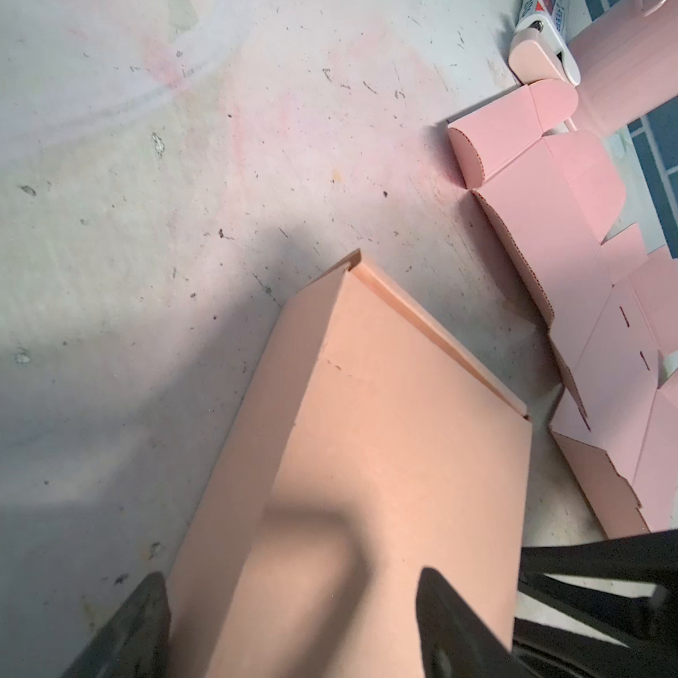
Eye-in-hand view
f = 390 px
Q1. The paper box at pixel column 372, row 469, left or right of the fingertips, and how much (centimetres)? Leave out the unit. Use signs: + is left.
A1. -2.5

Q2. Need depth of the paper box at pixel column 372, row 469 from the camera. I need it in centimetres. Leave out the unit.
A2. 11.3

